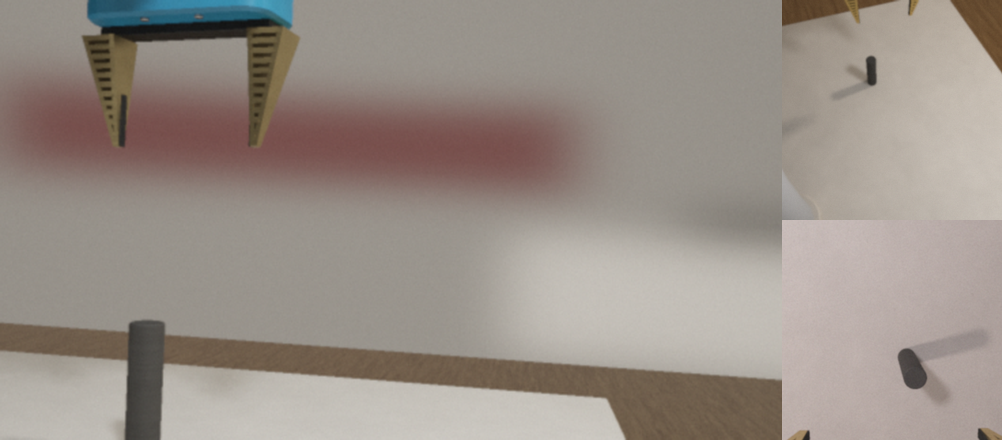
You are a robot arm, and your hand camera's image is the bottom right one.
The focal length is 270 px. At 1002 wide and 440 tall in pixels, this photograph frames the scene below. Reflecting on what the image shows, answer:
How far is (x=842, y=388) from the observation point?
1.041ft

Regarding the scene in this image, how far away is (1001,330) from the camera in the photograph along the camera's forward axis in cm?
31.6

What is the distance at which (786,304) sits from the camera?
30.0 centimetres

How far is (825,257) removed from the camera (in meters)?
0.294

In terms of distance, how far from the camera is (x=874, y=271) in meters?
0.299

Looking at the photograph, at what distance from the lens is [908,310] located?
12.11 inches

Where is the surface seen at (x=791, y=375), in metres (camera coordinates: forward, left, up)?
(0.312, 0.118, -0.053)

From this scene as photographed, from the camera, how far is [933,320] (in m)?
0.311

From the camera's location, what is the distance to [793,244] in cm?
29.1

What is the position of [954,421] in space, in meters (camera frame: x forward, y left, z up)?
(0.330, -0.074, -0.110)

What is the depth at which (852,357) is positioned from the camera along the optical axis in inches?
12.30

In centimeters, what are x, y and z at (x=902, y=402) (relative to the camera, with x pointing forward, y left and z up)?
(32.3, -1.2, -8.5)
